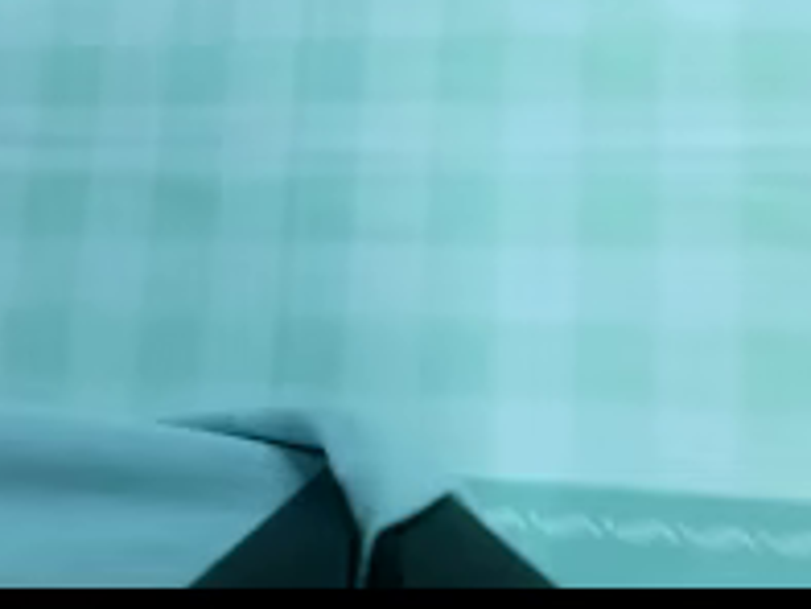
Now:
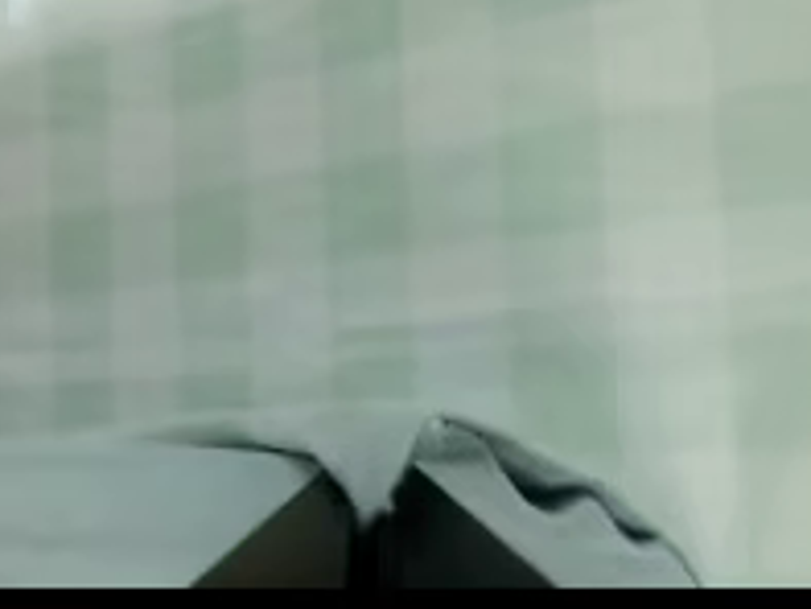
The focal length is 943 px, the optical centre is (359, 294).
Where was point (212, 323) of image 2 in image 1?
[179, 131]
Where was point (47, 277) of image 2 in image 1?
[28, 83]
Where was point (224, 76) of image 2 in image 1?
out of view
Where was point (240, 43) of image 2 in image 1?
out of view
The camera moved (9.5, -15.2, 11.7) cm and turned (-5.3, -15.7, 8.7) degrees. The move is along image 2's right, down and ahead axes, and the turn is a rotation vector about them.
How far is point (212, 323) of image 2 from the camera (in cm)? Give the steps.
In image 1: (179, 131)
Lens distortion: small
Corrected for the turn = (179, 131) rotated by (5.3, 15.7, -8.7) degrees = (409, 53)
Disparity in y = 53 − 323 = -270 px
Pixels from centre = 53 − 294 = -241 px
Depth = (focal length × move down − pixels from centre × move ahead) / disparity = (943 × (-15.2) − (-241) × 11.7) / (-270) = (-14333.6 − (-2819.7)) / (-270) = -11513.9 / (-270) = 42.6 cm
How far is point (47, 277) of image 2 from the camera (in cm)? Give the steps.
In image 1: (28, 83)
Lens distortion: small
Corrected for the turn = (28, 83) rotated by (5.3, 15.7, -8.7) degrees = (261, 37)
Disparity in y = 37 − 277 = -240 px
Pixels from centre = 37 − 294 = -257 px
Depth = (focal length × move down − pixels from centre × move ahead) / disparity = (943 × (-15.2) − (-257) × 11.7) / (-240) = (-14333.6 − (-3006.9)) / (-240) = -11326.7 / (-240) = 47.2 cm
